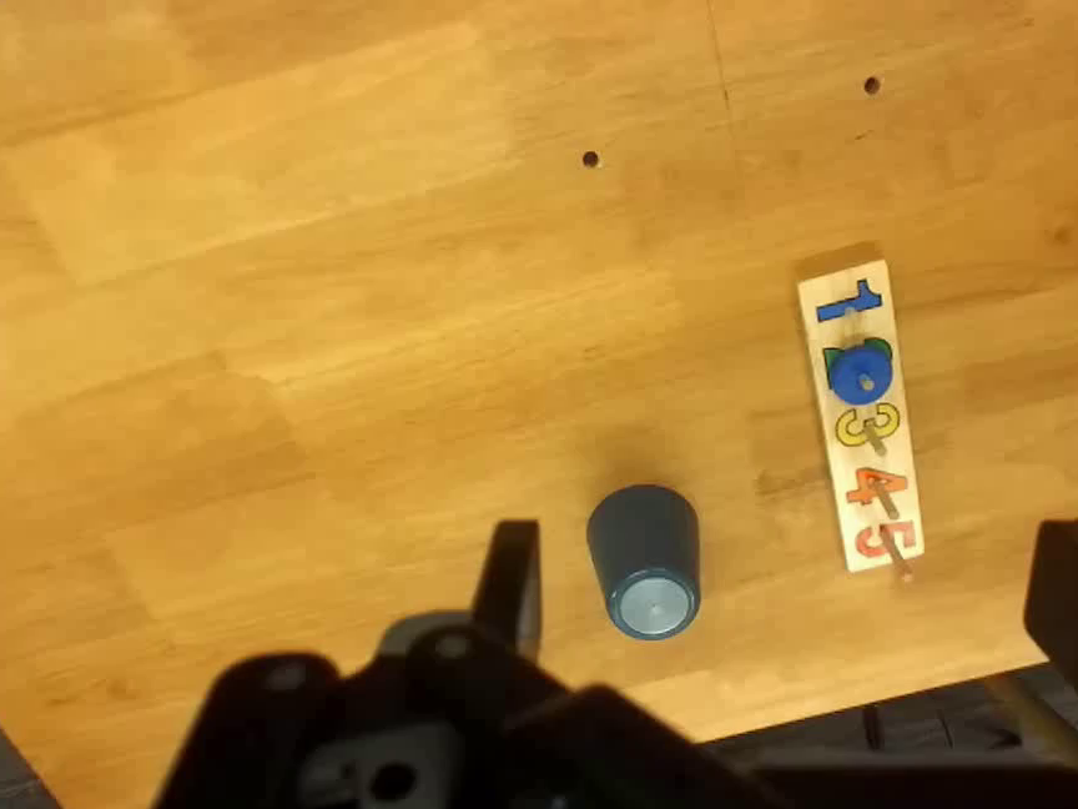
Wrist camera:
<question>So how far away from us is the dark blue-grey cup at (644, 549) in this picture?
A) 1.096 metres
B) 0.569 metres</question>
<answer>B) 0.569 metres</answer>
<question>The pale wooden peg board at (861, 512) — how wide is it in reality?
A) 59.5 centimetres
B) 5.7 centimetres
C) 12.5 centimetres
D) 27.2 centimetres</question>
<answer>B) 5.7 centimetres</answer>
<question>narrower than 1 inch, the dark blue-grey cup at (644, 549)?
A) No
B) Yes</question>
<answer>A) No</answer>
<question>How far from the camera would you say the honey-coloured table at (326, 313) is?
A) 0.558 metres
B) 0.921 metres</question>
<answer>A) 0.558 metres</answer>
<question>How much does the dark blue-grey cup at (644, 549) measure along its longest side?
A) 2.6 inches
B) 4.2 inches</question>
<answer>B) 4.2 inches</answer>
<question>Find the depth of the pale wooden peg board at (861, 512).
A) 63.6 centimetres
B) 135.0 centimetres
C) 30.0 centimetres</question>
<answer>A) 63.6 centimetres</answer>
